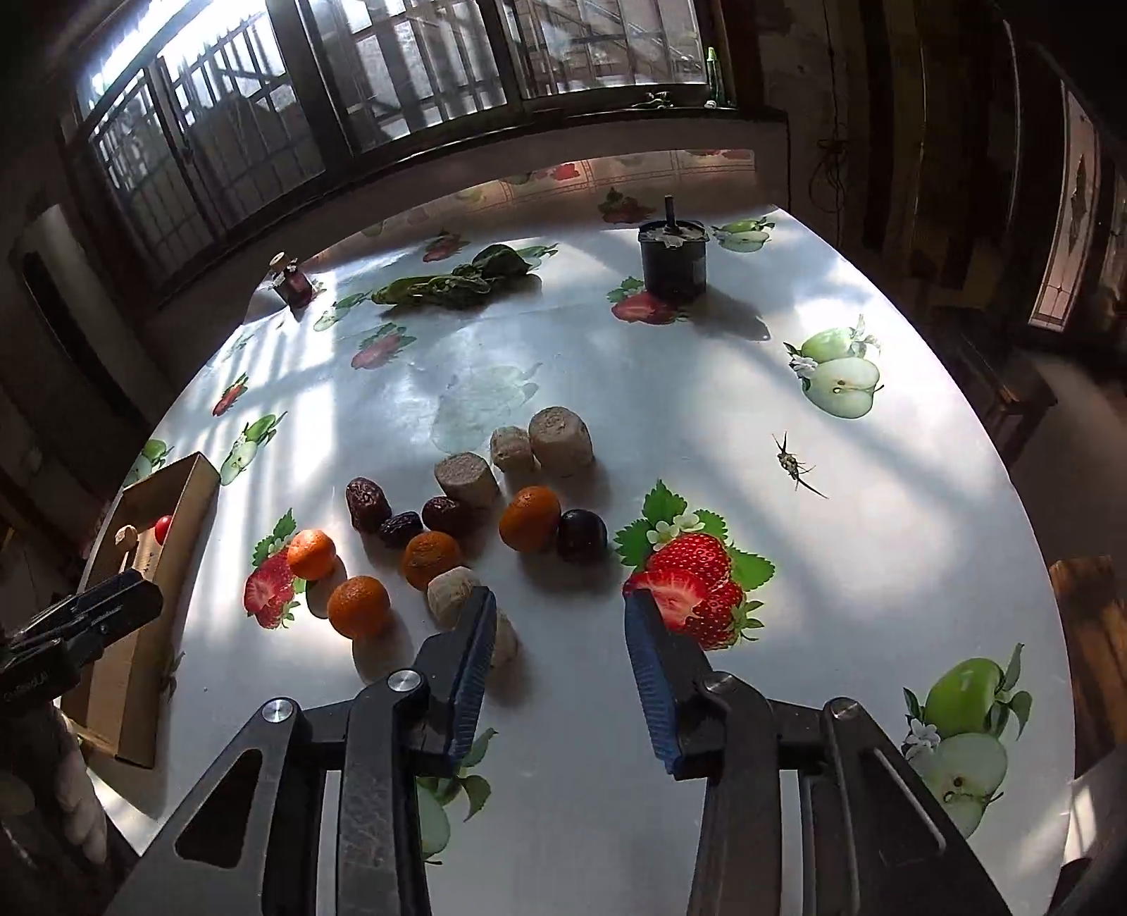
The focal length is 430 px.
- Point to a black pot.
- <672, 260>
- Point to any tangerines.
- <529, 518>
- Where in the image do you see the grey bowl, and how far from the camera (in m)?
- not visible
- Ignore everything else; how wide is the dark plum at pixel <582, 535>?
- 0.025 meters
